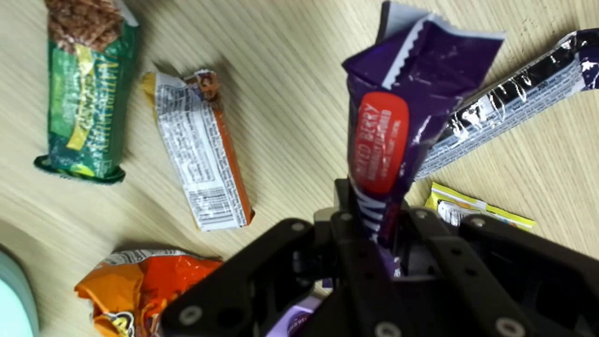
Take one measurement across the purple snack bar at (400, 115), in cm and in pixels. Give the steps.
Physical span ≈ 3.6 cm
Endpoints: (347, 84), (438, 137)
Span in the image = √((438 - 347)² + (137 - 84)²) = 105 px
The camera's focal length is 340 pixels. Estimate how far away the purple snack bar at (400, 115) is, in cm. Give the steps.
Depth = focal length × physical span / span in the image = 340 × 3.6 / 105 = 11.7 cm
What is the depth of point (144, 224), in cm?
28.2
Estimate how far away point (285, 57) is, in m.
0.218
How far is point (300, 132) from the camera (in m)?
0.247
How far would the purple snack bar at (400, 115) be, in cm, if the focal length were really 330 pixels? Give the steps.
Depth = focal length × physical span / span in the image = 330 × 3.6 / 105 = 11.3 cm
